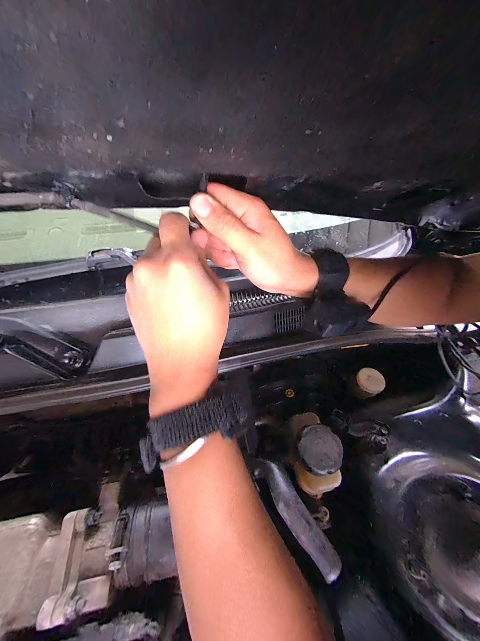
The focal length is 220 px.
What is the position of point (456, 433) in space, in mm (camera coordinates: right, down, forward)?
(329, 172, 333)

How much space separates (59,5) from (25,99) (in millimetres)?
39

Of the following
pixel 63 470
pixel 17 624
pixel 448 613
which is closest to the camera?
pixel 17 624

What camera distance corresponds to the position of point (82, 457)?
0.372 metres

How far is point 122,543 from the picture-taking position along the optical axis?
224 millimetres

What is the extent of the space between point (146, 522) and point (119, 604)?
2.54 inches

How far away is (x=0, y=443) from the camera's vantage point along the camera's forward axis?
406mm

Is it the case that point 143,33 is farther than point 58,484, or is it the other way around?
point 58,484

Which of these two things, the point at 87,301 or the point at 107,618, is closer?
the point at 107,618

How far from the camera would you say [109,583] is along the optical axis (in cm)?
22.6

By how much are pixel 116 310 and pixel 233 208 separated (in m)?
0.259

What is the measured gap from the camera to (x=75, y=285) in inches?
13.34

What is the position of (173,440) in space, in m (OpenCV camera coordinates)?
(-0.039, 0.070, 0.129)

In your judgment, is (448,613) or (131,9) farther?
(448,613)

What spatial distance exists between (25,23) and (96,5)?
0.090ft

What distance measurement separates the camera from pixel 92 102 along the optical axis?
0.333 ft

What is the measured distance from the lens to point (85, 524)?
0.243 meters

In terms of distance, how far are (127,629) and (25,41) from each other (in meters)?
0.406

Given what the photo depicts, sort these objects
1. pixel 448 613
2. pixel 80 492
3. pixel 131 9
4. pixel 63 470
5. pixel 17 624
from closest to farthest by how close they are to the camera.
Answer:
pixel 131 9
pixel 17 624
pixel 448 613
pixel 80 492
pixel 63 470

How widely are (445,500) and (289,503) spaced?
0.632ft

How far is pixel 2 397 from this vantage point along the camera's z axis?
0.280 meters

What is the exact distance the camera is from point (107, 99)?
0.332 feet

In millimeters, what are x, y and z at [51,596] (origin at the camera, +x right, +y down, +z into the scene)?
(-179, 262, 209)
